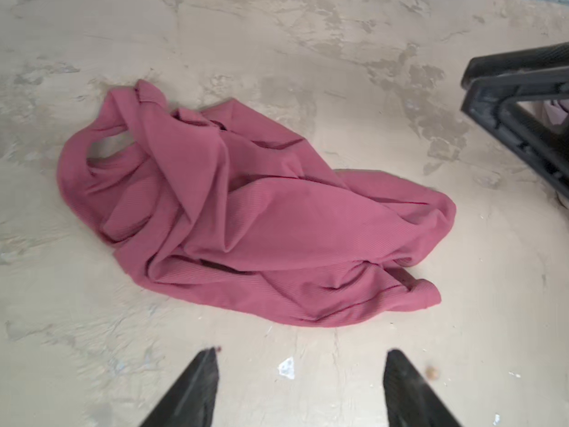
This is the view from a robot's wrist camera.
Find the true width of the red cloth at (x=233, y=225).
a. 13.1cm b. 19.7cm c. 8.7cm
b.
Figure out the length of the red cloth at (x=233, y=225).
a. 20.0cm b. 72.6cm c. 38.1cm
c.
